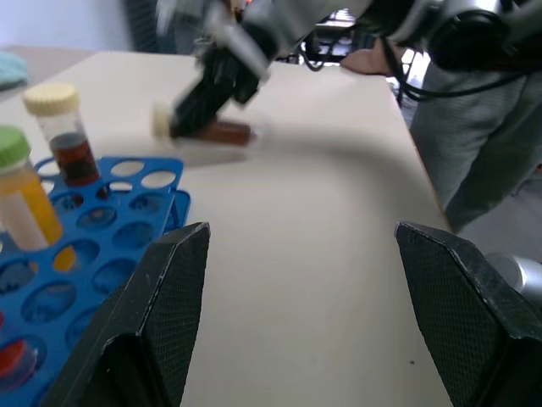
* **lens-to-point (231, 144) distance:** 367 millimeters
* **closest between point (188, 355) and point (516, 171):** point (188, 355)
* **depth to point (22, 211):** 190 millimeters
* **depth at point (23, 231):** 198 millimeters
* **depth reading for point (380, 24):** 306 millimeters
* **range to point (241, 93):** 327 millimeters
